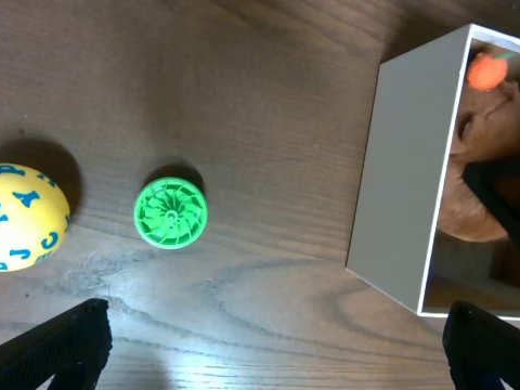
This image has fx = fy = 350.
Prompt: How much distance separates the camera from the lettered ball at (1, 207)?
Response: ~7.5 inches

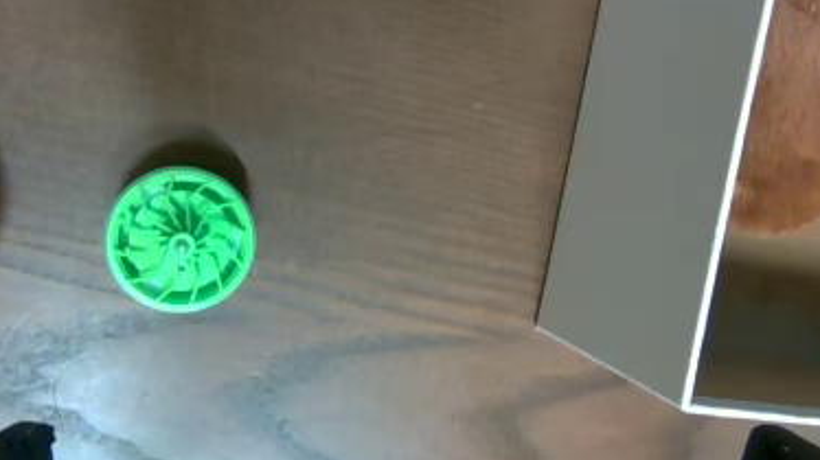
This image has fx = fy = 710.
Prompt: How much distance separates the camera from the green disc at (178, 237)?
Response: ~9.8 inches

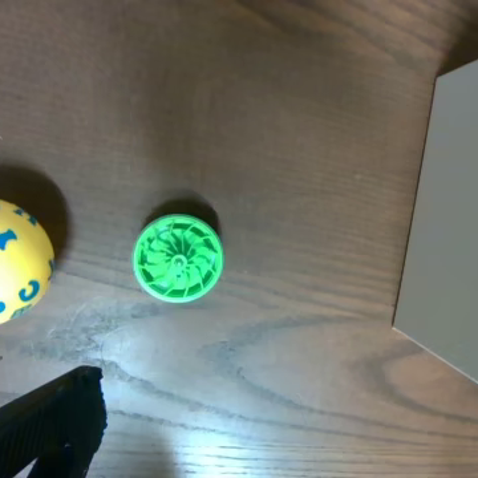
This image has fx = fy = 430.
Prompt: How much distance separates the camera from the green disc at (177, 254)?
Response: ~9.8 inches

